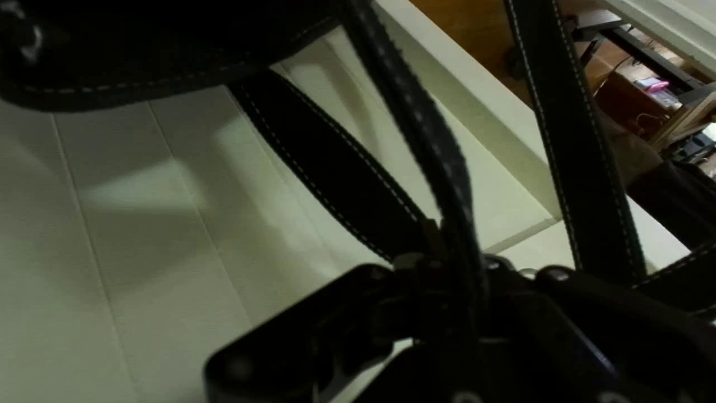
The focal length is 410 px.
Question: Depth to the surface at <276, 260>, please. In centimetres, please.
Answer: Approx. 35.4 centimetres.

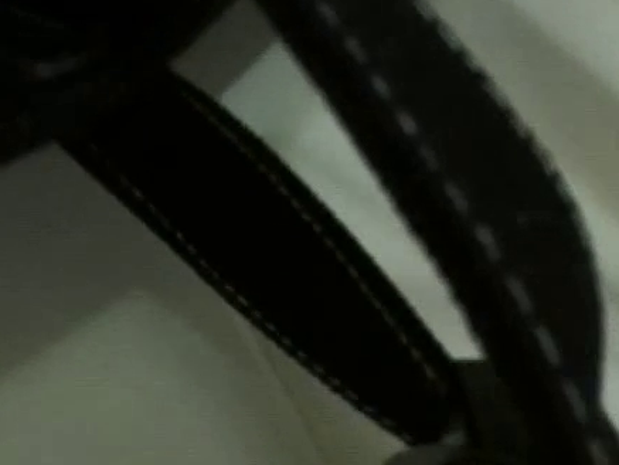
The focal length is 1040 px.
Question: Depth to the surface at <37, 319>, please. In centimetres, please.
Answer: Approx. 27.6 centimetres.

